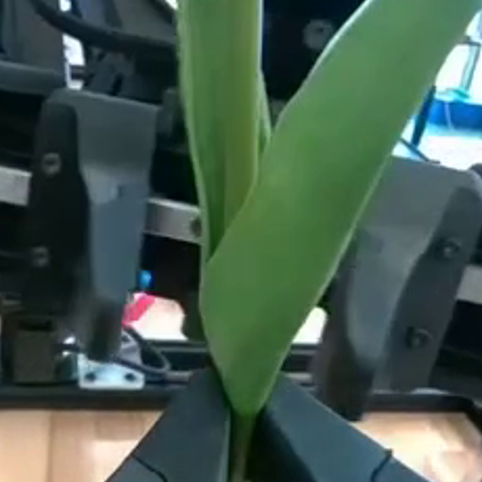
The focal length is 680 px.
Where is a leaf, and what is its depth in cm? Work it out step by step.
Location: (344, 118)
Endpoints: (280, 121), (379, 175)
Apparent size = √((379 − 280)² + (175 − 121)²) = 113 px
True size ≈ 1.5 cm
Distance from the camera = focal length × true size / apparent size = 680 × 1.5 / 113 = 9.0 cm
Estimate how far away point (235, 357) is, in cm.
9.7
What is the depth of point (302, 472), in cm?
7.3
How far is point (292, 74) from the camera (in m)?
0.190
